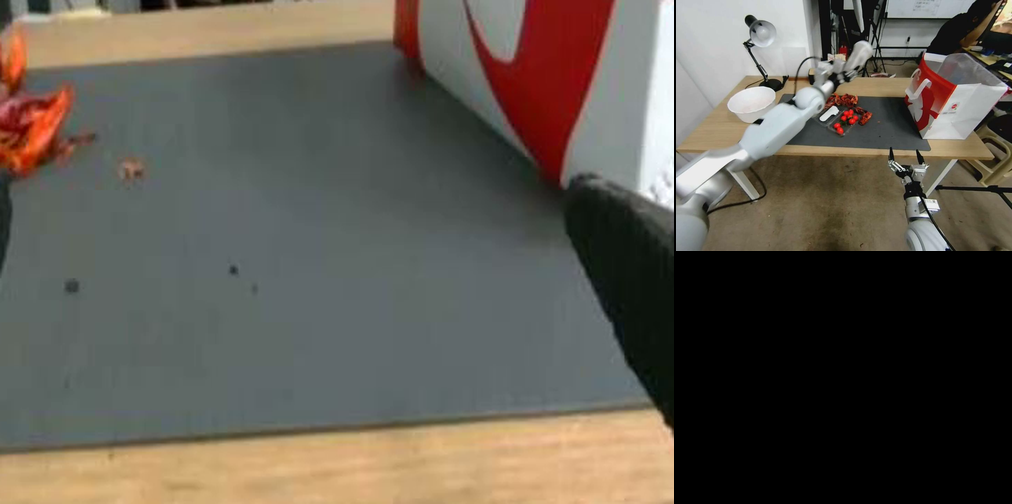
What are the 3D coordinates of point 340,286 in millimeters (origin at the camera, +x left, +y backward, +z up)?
(0, -248, -9)

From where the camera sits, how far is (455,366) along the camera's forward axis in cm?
21.1

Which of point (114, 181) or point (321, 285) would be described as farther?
point (114, 181)

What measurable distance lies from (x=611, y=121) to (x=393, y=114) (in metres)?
0.158

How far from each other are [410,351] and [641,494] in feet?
0.219

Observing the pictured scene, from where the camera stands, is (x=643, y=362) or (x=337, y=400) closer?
(x=643, y=362)

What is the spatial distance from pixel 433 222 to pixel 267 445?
0.126 meters

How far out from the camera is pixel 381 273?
0.835ft

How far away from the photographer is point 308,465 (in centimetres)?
18.1

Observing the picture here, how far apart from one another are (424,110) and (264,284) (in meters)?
0.187

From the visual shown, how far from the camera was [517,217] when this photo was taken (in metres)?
0.289

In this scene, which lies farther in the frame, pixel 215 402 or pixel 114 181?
pixel 114 181

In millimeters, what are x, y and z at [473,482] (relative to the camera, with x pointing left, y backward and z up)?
(-33, -178, -43)

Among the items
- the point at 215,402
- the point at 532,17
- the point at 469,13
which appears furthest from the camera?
the point at 469,13

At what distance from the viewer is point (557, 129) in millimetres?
288

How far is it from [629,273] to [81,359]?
0.163 meters

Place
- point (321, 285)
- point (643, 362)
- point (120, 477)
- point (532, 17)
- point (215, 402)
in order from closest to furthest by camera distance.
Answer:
1. point (643, 362)
2. point (120, 477)
3. point (215, 402)
4. point (321, 285)
5. point (532, 17)

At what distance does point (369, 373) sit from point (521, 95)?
150 mm

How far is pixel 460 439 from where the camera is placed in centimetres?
18.9

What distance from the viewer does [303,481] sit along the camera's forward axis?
0.177 m

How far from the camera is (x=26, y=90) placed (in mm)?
464

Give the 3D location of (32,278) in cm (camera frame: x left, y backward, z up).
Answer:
(12.0, -25.0, -0.8)

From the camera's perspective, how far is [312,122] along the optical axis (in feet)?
1.274
